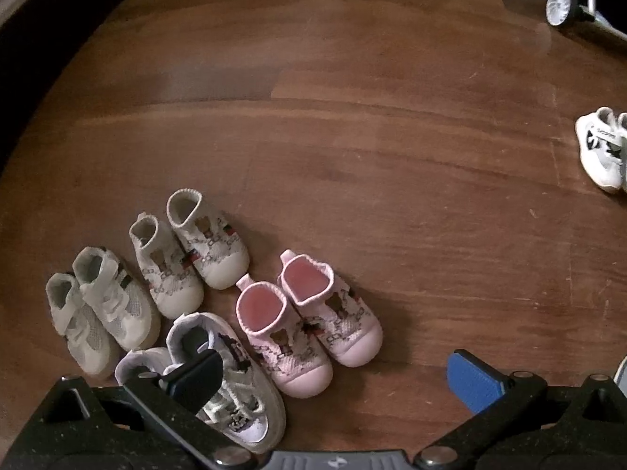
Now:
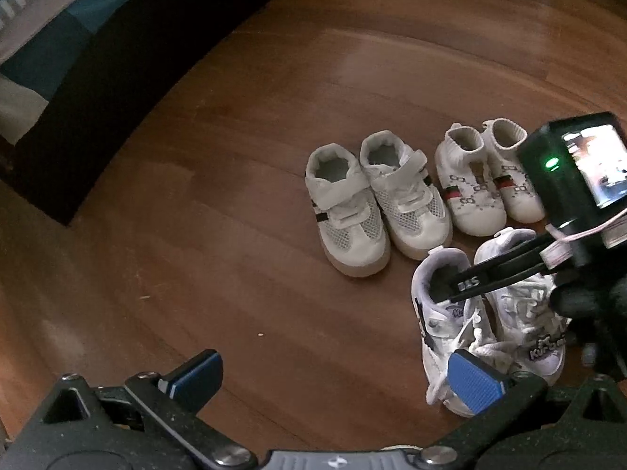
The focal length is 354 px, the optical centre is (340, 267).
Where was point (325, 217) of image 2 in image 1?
[66, 338]
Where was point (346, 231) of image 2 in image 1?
[79, 348]
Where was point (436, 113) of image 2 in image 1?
[150, 190]
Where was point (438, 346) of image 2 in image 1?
hidden
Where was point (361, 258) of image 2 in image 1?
[93, 366]
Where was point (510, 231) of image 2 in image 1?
[180, 321]
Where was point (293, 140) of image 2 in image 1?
[52, 258]
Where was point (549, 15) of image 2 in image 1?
[303, 8]
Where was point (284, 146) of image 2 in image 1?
[47, 265]
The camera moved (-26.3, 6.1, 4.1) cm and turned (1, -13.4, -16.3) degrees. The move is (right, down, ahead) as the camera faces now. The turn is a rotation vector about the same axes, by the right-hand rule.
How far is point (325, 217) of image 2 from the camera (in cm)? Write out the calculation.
Same point in image 1: (66, 338)
Lens distortion: too large to triangulate
Depth by eye ≈ 38.4 cm
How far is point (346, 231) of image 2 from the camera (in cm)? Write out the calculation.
Same point in image 1: (79, 348)
Lens distortion: too large to triangulate
Depth by eye ≈ 37.4 cm
